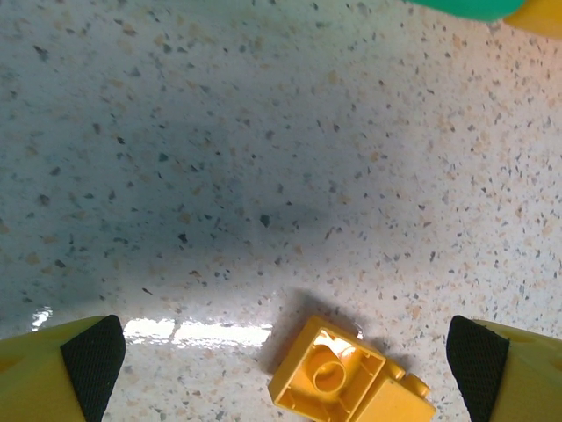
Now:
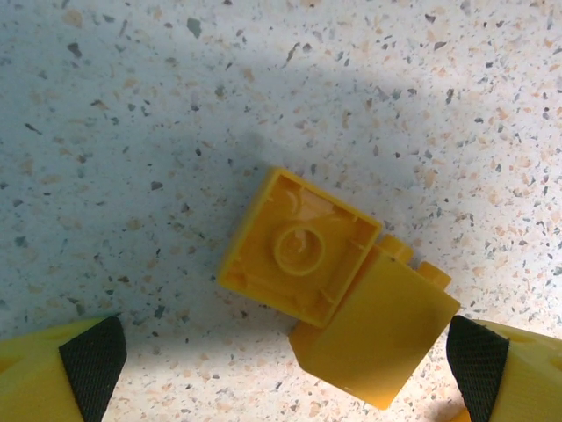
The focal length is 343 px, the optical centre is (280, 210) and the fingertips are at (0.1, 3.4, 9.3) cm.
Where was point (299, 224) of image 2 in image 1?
[330, 360]
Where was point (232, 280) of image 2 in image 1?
[282, 403]
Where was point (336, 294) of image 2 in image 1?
[352, 407]
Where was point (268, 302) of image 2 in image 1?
[305, 415]
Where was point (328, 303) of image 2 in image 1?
[346, 413]
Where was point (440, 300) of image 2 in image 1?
[422, 407]
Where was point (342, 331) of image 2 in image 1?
out of view
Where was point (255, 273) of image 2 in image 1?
[298, 396]
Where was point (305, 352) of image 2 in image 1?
out of view
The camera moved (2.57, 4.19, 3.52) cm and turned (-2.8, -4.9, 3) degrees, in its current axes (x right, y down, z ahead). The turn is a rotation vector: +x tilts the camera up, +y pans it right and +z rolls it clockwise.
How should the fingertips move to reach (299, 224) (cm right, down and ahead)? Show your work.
Same point in image 1: (330, 360)
Lens distortion: small
With the camera's turn undone = (330, 360) rotated by (2.8, 4.9, -3) degrees = (366, 339)
Shift in y = 339 - 224 = 115 px
Pixels from centre = 339 - 210 = 129 px
Depth = (focal length * move down - pixels from centre * move ahead) / shift = (343 * 4.19 - 129 * 3.52) / 115 = (1437.17 - 454.08) / 115 = 983.09 / 115 = 8.5 cm
Right of the camera = (x - centre x) * depth / focal length = (299 - 280) * 8.5 / 343 = 0.5 cm
Down from the camera = (y - centre y) * depth / focal length = (224 - 210) * 8.5 / 343 = 0.3 cm
Offset = (right, down, depth) - fingertips = (0.5, 0.3, 8.5) - (0.1, 3.4, 9.3) = (0.4, -3.1, -0.8) cm
Would closing now pinch that exact spot? no
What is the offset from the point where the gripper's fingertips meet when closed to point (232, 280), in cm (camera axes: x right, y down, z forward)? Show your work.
Same point in image 1: (282, 403)
Lens distortion: small
With the camera's turn undone = (282, 403) rotated by (2.8, 4.9, -3) degrees = (320, 381)
Shift in y = 381 - 280 = 101 px
Pixels from centre = 381 - 210 = 171 px
Depth = (focal length * move down - pixels from centre * move ahead) / shift = (343 * 4.19 - 171 * 3.52) / 101 = (1437.17 - 601.92) / 101 = 835.25 / 101 = 8.3 cm
Right of the camera = (x - centre x) * depth / focal length = (232 - 280) * 8.3 / 343 = -1.2 cm
Down from the camera = (y - centre y) * depth / focal length = (280 - 210) * 8.3 / 343 = 1.7 cm
Offset = (right, down, depth) - fingertips = (-1.2, 1.7, 8.3) - (0.1, 3.4, 9.3) = (-1.3, -1.7, -1.0) cm
Would closing now pinch that exact spot? no
